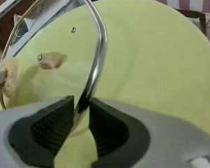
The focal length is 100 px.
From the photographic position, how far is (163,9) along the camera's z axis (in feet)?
0.56

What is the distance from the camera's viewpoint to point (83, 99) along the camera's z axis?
0.11m

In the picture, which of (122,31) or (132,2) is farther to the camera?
(132,2)

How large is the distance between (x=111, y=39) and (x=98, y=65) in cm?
10.8

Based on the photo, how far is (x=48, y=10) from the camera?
1036 mm

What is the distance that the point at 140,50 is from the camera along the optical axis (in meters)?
0.16

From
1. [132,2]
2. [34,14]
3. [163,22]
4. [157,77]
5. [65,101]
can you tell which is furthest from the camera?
[34,14]

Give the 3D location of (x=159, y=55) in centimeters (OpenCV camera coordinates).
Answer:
(7.9, -3.5, 14.5)

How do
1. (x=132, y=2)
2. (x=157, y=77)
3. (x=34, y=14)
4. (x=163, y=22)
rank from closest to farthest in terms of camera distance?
(x=157, y=77)
(x=163, y=22)
(x=132, y=2)
(x=34, y=14)

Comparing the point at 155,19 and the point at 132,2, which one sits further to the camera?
the point at 132,2

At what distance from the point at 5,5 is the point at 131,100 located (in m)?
1.26

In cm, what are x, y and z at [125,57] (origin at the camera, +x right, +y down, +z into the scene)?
(3.3, -4.0, 16.5)

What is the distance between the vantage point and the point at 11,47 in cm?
81.5

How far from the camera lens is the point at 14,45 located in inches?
32.76

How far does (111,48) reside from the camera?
0.604ft

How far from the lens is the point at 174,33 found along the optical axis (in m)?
0.15

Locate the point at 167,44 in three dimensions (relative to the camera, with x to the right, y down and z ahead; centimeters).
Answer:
(9.7, -5.1, 14.6)

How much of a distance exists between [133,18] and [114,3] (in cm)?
11.6

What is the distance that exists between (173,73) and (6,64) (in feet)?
1.02

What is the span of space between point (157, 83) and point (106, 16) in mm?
209

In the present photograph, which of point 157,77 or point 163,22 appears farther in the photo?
point 163,22

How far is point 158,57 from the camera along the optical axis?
5.70 inches

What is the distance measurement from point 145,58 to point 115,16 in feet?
0.48
